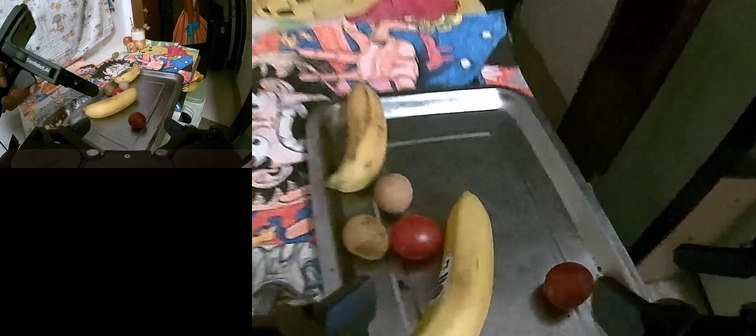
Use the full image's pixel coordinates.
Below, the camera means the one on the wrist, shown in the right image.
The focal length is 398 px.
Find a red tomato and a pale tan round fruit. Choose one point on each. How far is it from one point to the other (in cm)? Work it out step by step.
Red tomato: pixel (417, 237), depth ≈ 23.8 cm
Pale tan round fruit: pixel (392, 193), depth ≈ 25.7 cm
Difference in the image plane ≈ 3.3 cm
Depth difference = 25.7 − 23.8 = 1.9 cm
Straight-line distance = √(difference in the image plane² + depth difference²) = √(3.3² + 1.9²) = 3.8 cm
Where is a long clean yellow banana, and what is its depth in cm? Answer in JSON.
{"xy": [461, 290], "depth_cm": 21.1}
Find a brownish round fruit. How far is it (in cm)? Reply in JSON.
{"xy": [364, 237], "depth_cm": 23.1}
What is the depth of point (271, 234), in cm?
23.2
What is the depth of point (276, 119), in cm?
29.9
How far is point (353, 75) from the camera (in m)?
0.36
